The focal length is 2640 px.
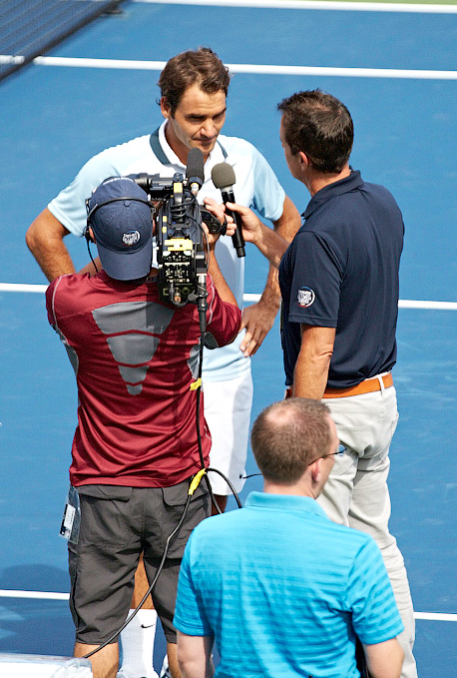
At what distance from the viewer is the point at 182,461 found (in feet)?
29.7

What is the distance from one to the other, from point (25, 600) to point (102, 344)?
11.1 ft

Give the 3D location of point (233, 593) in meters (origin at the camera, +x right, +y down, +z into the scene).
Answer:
(0.01, 0.67, 6.92)

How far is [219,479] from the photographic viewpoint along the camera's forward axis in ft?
35.9

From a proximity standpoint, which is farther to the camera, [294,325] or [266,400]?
[266,400]

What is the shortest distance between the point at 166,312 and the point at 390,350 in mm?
1444

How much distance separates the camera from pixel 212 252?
9.92m

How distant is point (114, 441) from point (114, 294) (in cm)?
54

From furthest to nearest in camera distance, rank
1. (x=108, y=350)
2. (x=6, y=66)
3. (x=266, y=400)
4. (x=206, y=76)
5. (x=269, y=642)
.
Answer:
1. (x=6, y=66)
2. (x=266, y=400)
3. (x=206, y=76)
4. (x=108, y=350)
5. (x=269, y=642)

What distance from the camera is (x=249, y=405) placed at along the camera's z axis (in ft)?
36.9

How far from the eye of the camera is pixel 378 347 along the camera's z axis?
9.75 metres

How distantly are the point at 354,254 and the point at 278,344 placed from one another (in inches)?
269

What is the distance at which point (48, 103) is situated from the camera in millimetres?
22665

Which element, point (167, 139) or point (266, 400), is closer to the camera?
point (167, 139)

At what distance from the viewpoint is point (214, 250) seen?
10.4 m

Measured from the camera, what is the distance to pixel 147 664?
34.8 ft

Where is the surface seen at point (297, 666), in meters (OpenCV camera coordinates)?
(0.18, 0.85, 6.88)

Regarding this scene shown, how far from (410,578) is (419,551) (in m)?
0.41

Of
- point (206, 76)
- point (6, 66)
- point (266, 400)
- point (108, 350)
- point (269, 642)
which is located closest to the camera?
point (269, 642)

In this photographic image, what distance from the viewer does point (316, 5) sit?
2645 cm

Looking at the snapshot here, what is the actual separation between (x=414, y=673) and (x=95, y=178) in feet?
7.83

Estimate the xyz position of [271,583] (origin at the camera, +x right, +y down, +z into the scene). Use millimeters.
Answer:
(112, 634, 6839)
